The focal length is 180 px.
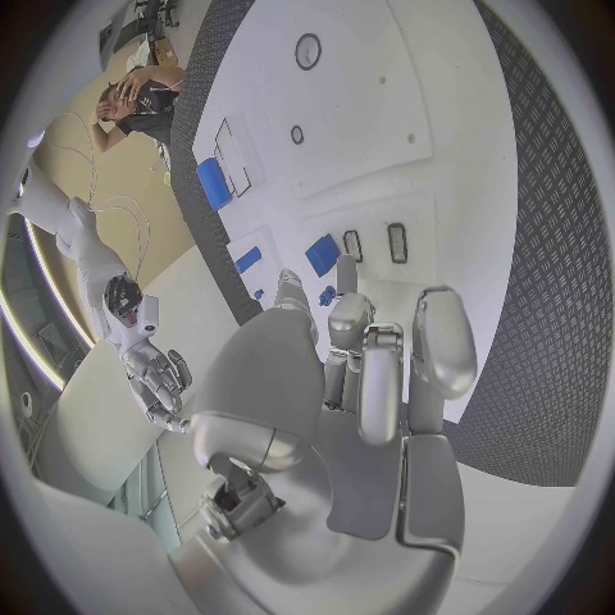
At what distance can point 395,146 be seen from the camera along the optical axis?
7.5 cm

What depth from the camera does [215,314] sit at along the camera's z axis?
4.024 ft

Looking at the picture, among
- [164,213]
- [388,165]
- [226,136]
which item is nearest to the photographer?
[388,165]

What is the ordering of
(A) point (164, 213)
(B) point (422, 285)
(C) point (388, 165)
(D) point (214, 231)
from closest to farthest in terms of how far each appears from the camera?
(C) point (388, 165)
(B) point (422, 285)
(D) point (214, 231)
(A) point (164, 213)

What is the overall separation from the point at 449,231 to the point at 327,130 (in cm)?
9.5

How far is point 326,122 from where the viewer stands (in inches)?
3.57

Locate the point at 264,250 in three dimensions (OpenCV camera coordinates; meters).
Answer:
(-0.061, -0.063, 0.223)

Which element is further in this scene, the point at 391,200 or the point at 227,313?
the point at 227,313

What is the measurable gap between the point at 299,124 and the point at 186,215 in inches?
22.44

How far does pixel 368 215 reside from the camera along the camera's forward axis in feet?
0.368

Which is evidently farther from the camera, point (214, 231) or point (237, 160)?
point (214, 231)

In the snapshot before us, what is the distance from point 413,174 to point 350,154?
42mm

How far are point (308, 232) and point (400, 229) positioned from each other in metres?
0.090

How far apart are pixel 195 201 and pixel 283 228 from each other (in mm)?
338

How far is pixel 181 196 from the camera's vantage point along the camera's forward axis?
16.34 inches

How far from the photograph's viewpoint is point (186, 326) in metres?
1.111

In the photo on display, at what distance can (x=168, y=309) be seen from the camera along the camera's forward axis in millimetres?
1063

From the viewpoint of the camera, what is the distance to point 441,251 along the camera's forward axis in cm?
9.2

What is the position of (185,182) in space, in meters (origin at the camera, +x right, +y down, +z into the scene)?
(-0.325, -0.263, 0.337)

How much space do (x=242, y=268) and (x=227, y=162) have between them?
0.362ft

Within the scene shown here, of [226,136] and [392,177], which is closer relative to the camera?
[392,177]

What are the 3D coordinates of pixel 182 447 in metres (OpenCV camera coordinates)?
(-0.965, 0.847, 0.940)

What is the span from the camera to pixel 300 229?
170 mm
